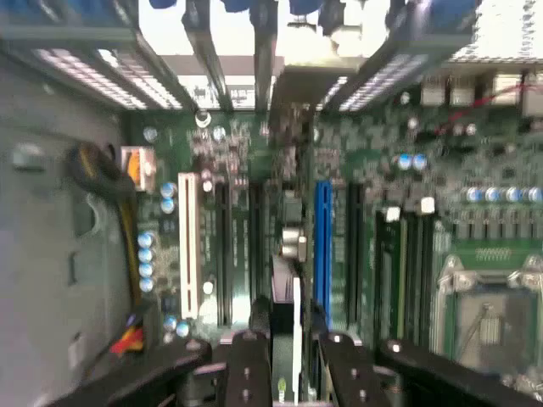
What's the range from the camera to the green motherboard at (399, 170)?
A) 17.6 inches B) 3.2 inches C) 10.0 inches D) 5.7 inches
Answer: C
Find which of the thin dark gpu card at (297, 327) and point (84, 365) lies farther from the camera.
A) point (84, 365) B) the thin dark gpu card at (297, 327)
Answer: A
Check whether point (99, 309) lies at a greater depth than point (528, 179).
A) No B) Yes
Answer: A
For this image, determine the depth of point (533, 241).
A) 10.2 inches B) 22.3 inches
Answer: A
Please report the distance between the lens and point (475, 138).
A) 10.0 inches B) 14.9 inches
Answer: A
